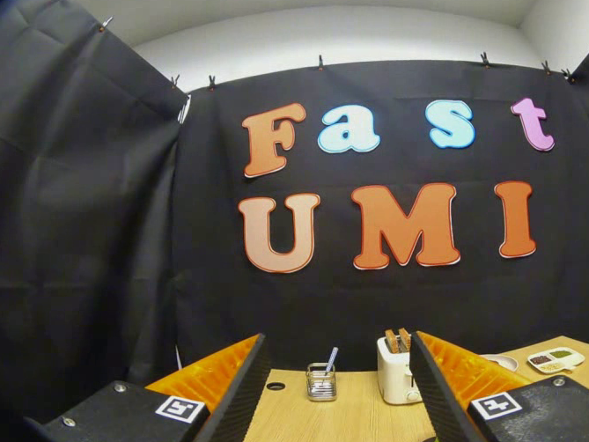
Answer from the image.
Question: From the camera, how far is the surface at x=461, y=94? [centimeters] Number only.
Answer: 94.1

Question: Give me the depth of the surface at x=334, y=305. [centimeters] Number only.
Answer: 86.1

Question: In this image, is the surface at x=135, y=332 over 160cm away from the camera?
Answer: no

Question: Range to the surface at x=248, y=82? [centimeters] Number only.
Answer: 124.5

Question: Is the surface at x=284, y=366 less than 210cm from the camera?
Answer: yes

